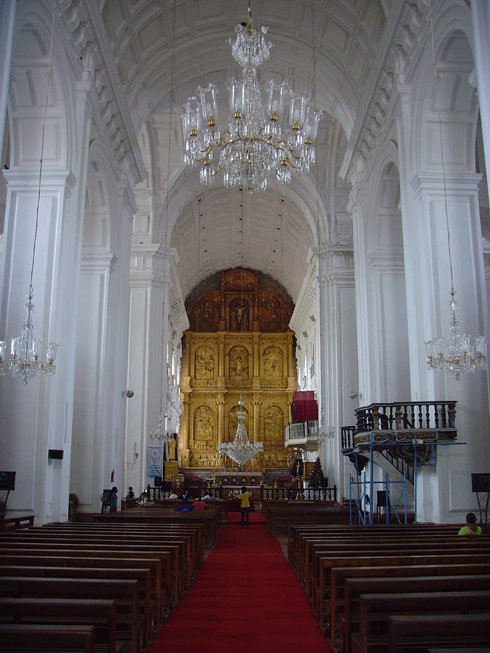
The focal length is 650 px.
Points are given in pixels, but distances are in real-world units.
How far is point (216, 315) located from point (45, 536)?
98.6 ft

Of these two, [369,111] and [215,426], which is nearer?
[369,111]

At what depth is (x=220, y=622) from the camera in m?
5.35

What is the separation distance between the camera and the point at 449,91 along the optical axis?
1059 cm

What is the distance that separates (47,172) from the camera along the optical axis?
408 inches

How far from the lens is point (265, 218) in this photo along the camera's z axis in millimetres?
28281

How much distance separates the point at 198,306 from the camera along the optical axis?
36062mm

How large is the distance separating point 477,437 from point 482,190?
28.8ft

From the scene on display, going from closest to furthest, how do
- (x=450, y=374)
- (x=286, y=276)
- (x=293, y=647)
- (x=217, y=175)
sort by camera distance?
(x=293, y=647) < (x=450, y=374) < (x=217, y=175) < (x=286, y=276)

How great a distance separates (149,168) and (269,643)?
18.0m

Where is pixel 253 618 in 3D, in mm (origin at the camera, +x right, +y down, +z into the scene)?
(70, 2459, 5434)

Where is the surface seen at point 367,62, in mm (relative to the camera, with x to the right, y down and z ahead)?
(2595, -5606, 13711)

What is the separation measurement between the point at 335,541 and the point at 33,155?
7734 mm

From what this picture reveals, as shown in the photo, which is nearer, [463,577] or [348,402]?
[463,577]

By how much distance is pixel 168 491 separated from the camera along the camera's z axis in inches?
850

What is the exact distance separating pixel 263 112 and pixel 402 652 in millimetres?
8912

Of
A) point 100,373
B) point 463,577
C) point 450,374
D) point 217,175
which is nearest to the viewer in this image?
point 463,577

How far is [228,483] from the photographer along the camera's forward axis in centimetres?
2625

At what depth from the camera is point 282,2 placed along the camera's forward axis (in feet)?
46.5

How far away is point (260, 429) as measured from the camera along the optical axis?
114 feet

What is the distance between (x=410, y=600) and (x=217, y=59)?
15112 mm

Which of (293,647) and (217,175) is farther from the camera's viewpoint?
(217,175)

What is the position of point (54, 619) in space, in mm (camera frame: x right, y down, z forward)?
(-1082, 1664, 3662)
